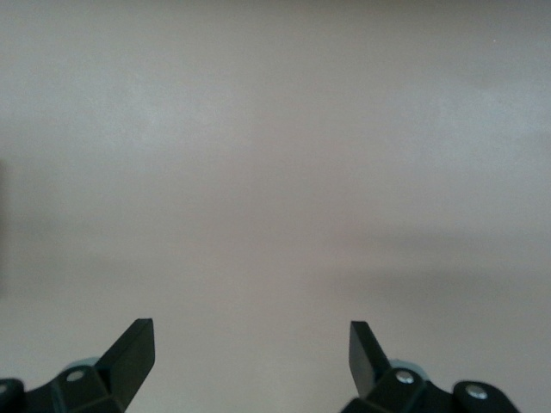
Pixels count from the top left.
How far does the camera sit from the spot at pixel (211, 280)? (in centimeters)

Somewhere near 57.8 centimeters.

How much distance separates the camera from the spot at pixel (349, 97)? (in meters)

The camera is 0.529 meters from the spot at pixel (349, 97).

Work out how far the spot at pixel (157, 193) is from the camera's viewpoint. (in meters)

About 0.560 meters.

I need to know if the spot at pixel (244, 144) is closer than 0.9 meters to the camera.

yes

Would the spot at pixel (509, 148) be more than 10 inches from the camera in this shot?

yes

